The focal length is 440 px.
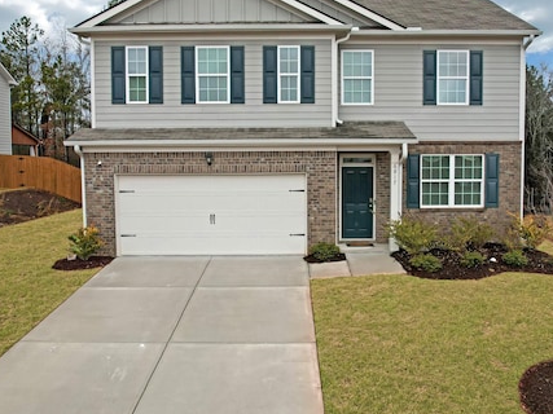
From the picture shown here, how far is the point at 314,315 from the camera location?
7254 millimetres

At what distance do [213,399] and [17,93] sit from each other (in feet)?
116

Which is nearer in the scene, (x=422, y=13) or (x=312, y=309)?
(x=312, y=309)

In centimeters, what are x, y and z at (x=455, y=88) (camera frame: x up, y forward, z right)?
(317, 1132, 477)

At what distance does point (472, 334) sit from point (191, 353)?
13.0 feet

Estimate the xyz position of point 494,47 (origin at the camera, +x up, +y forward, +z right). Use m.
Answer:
(4.22, 11.07, 5.74)

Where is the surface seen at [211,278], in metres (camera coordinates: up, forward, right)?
(-1.48, 9.31, -1.33)

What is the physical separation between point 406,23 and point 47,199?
56.2 feet

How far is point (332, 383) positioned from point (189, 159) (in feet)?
23.0

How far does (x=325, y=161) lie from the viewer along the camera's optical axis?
10.6 metres

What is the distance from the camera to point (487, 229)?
10270 mm

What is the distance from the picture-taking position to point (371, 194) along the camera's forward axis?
459 inches

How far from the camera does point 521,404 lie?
4.58 metres

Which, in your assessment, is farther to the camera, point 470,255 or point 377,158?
point 377,158

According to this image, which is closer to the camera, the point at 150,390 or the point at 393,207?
the point at 150,390

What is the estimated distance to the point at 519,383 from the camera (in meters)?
4.95

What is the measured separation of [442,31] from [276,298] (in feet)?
26.1

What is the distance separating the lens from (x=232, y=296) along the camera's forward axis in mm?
8220

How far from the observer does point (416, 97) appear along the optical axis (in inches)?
446

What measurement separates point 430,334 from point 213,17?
8795 millimetres

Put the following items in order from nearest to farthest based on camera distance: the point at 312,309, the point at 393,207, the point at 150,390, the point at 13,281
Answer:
the point at 150,390 < the point at 312,309 < the point at 13,281 < the point at 393,207

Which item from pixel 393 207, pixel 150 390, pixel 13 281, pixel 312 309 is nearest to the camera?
pixel 150 390

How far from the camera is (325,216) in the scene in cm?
1078
